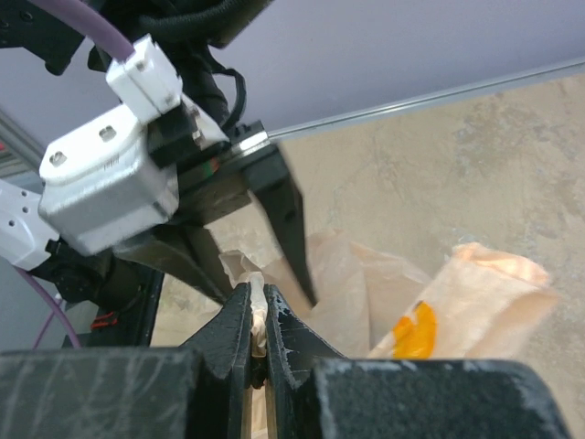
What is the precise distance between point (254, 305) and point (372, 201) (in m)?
0.374

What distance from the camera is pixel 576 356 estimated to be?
0.330 m

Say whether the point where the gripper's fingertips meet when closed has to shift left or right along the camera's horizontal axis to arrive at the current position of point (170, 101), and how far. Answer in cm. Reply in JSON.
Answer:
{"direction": "left", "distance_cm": 3.0}

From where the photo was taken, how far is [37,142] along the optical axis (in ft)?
2.214

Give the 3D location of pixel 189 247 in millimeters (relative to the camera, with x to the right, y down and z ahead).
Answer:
(-57, 15, 217)

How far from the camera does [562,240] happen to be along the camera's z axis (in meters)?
0.384

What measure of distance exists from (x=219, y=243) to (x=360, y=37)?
323mm

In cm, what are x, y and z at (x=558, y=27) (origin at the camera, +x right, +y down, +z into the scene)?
(32.7, -23.6, 51.1)

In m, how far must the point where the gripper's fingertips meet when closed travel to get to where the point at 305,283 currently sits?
0.098

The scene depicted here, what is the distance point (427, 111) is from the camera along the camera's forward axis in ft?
1.720

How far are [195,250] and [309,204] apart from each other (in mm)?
289

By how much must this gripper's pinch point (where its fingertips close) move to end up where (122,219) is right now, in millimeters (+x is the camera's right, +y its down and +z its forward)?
(-46, -28, -15)

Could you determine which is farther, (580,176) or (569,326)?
(580,176)

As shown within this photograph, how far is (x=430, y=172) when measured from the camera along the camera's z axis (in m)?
0.470

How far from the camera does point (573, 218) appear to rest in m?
0.393

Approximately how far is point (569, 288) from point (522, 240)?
0.058 meters

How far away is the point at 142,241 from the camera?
0.595ft

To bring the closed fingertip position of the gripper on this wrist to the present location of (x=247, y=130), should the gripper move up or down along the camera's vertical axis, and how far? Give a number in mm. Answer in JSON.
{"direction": "up", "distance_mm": 71}

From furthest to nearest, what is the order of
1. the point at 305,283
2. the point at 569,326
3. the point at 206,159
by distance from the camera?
the point at 569,326, the point at 305,283, the point at 206,159

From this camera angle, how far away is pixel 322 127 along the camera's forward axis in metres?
0.596

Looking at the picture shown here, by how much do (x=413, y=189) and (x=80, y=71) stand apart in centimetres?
49.5

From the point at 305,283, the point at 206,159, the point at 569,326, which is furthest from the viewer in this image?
the point at 569,326

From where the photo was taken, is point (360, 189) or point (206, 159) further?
point (360, 189)

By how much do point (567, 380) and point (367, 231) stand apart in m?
0.217

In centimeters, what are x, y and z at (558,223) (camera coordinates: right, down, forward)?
(25.4, 0.4, 39.4)

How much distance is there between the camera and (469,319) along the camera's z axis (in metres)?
0.177

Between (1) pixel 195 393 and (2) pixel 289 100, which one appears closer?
(1) pixel 195 393
